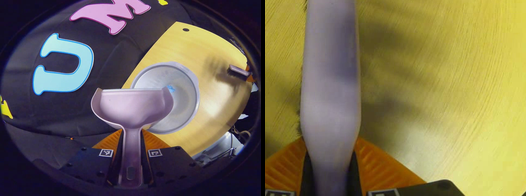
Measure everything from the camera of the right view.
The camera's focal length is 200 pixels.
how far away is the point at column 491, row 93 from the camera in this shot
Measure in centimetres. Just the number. 20.1
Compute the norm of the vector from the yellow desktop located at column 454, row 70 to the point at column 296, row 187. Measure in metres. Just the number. 0.173
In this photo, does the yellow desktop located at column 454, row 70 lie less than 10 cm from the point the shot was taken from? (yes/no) No.
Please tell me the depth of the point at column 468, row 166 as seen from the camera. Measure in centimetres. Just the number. 20.8
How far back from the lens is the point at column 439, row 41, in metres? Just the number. 0.188
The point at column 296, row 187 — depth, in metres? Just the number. 0.084
